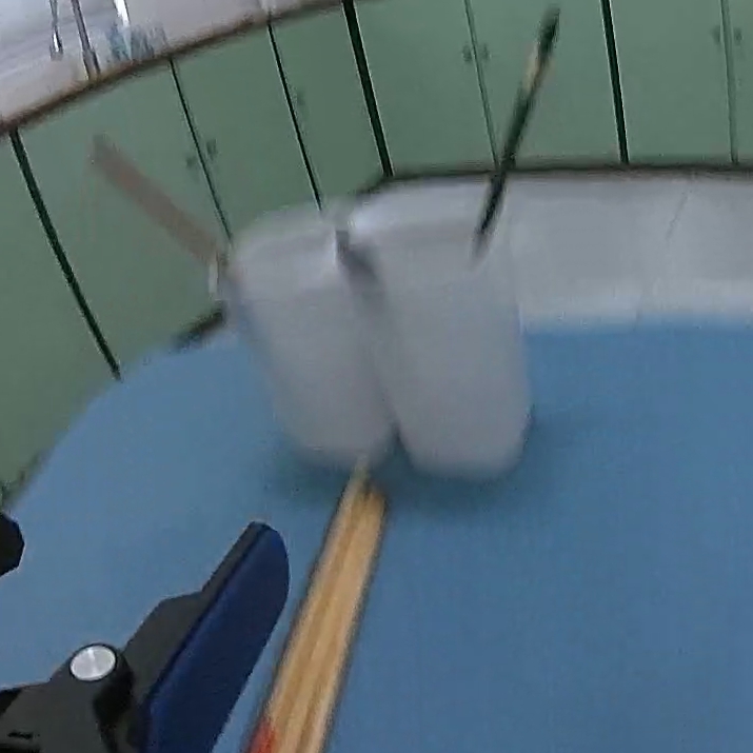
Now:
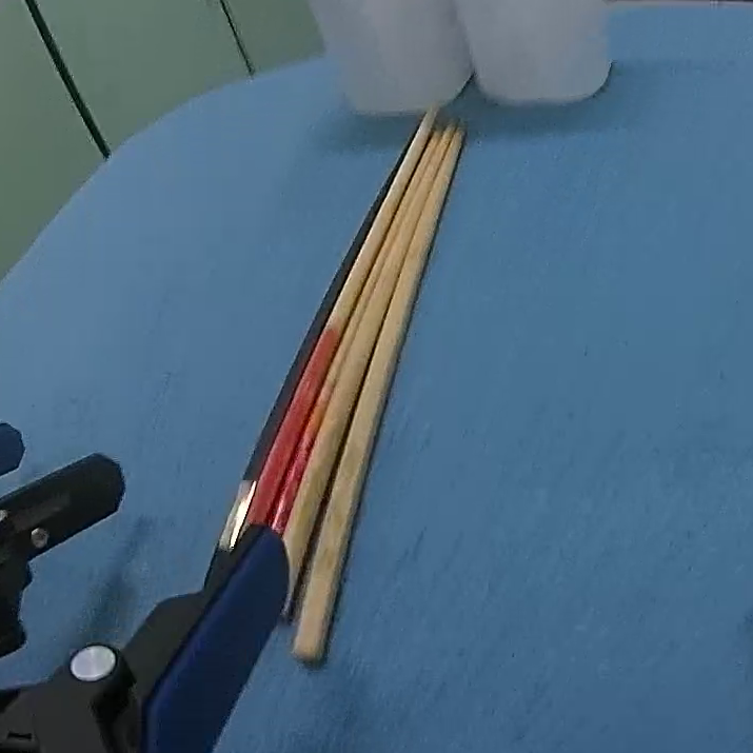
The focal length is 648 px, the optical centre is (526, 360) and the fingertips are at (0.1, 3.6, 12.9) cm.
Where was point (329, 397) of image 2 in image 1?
out of view
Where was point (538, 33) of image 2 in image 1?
[455, 408]
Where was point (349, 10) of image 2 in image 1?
[278, 360]
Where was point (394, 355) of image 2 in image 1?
[323, 744]
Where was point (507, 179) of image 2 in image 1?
[426, 570]
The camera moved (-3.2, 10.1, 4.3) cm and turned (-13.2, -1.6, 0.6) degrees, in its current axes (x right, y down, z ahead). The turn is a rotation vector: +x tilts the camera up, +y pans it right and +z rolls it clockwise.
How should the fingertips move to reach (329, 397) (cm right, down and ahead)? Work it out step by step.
Match in image 1: out of view, so can't triangulate
Depth by eye ≈ 18.6 cm
Right of the camera ≈ -5.9 cm
Down from the camera ≈ 1.1 cm
Offset = (right, down, depth) - fingertips = (-5.9, 1.1, 18.6) - (0.1, 3.6, 12.9) = (-6.0, -2.5, 5.7) cm
Between the fingers? no
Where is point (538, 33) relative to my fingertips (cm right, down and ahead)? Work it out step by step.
Match in image 1: (455, 408)
Lens distortion: too large to triangulate
Depth by eye ≈ 26.9 cm
Right of the camera ≈ 0.5 cm
Down from the camera ≈ -15.0 cm
Offset = (right, down, depth) - fingertips = (0.5, -15.0, 26.9) - (0.1, 3.6, 12.9) = (0.4, -18.6, 14.0) cm
Between the fingers? no
